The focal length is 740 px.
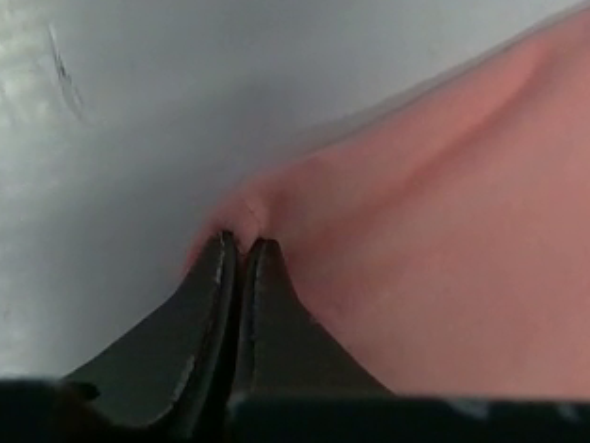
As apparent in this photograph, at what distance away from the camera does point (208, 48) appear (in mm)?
144

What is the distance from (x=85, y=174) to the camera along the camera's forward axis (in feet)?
0.473

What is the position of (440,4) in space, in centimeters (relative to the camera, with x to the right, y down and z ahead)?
(3.0, -4.5, 15.2)

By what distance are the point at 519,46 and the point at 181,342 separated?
10.6cm

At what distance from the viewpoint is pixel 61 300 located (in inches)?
5.87

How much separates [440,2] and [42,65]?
8.1 centimetres

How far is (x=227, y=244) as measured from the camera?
0.449 ft

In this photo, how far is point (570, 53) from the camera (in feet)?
0.536

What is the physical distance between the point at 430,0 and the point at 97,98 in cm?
7.1

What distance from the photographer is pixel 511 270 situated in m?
0.170

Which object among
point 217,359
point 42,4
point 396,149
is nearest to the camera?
point 217,359

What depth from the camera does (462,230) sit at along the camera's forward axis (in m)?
0.167

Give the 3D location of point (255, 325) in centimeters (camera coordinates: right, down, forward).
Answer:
(-0.5, 1.3, 9.7)

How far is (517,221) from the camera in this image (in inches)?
6.65

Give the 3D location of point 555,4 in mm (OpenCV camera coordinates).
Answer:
(56, -47, 158)

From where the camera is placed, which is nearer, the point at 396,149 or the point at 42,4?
the point at 42,4

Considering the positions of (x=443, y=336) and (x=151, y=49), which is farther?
(x=443, y=336)

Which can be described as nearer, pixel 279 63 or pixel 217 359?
pixel 217 359

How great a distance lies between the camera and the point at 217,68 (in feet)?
0.477

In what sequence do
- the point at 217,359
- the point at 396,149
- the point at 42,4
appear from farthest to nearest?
the point at 396,149, the point at 42,4, the point at 217,359

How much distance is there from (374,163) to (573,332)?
0.210 feet

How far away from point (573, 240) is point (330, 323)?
0.060 m
